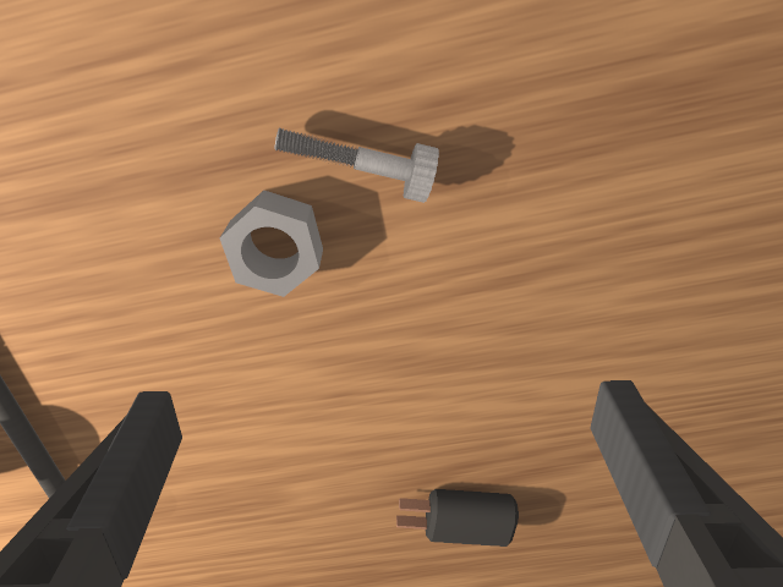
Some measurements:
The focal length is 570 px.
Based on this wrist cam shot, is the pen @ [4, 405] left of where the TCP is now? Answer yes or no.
Yes.
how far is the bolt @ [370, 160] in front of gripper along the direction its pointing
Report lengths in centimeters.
11.3cm.
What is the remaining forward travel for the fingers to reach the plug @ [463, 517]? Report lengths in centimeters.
10.4cm.
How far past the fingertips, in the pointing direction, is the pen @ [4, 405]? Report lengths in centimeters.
11.7cm.
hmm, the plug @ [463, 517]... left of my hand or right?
Right.
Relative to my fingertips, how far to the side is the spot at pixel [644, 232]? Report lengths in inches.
4.0in right.
